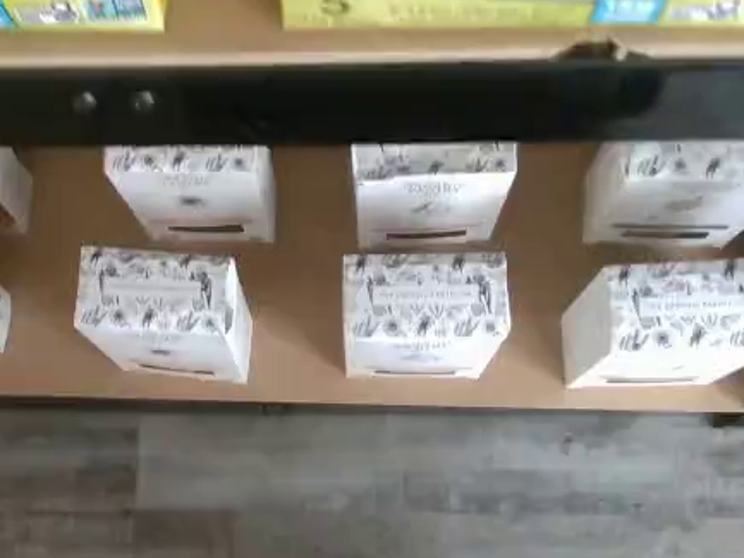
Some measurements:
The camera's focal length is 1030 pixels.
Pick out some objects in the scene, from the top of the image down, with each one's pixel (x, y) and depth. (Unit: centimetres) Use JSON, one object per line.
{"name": "white yellow food box", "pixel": [176, 193], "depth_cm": 91.0}
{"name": "white yellow food box", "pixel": [406, 194], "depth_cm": 87.4}
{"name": "white yellow food box", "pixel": [158, 313], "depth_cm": 80.6}
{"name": "white yellow food box", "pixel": [406, 315], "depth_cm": 78.4}

